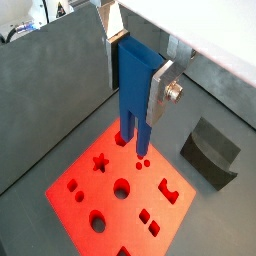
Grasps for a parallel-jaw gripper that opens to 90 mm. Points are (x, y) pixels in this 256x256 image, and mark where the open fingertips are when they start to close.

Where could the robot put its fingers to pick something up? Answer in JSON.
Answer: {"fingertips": [[219, 162], [231, 195]]}

